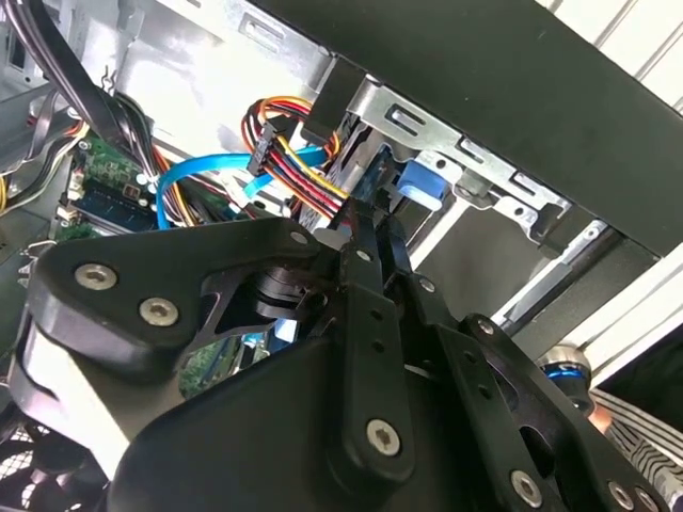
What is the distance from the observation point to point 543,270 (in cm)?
15.9

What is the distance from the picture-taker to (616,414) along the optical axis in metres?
0.703

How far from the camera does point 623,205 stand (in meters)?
0.135

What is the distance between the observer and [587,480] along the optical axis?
79 millimetres

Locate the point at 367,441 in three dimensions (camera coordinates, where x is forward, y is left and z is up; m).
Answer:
(0.062, -0.004, -0.027)

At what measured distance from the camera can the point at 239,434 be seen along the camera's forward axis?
62mm

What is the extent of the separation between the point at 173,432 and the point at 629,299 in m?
0.434

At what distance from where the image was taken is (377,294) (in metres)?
0.100

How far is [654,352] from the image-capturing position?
2.189 feet

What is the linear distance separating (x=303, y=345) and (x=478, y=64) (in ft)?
0.284

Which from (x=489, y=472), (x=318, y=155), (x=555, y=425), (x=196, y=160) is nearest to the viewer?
(x=489, y=472)

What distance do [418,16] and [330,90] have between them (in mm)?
30

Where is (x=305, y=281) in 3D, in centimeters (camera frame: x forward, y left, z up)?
(11.0, 0.9, -0.7)

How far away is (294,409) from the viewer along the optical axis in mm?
70

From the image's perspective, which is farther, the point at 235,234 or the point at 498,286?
the point at 498,286

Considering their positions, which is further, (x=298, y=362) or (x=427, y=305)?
(x=427, y=305)

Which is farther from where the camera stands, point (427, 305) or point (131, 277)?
point (427, 305)

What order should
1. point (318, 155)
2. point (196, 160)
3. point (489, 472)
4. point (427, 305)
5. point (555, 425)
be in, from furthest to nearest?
1. point (318, 155)
2. point (196, 160)
3. point (427, 305)
4. point (555, 425)
5. point (489, 472)

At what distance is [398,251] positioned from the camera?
139mm

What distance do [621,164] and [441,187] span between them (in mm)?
55

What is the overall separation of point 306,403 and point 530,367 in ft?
0.212

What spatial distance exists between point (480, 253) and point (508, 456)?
17.2 cm

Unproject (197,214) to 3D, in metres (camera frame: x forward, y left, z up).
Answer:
(0.264, 0.088, 0.024)
